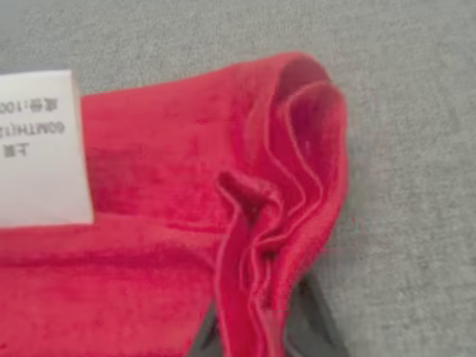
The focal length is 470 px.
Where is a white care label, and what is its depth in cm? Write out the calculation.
Pixel: (23, 149)
Endpoints: (13, 74), (30, 226)
Size in pixels = √((30 − 13)² + (226 − 74)²) = 153 px
Real size ≈ 3.2 cm
Distance = focal length × real size / size in pixels = 470 × 3.2 / 153 = 9.8 cm
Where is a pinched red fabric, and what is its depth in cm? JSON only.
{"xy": [261, 311], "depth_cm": 8.2}
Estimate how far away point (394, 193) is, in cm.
10.6
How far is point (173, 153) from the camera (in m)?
0.115
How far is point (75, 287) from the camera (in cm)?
10.1
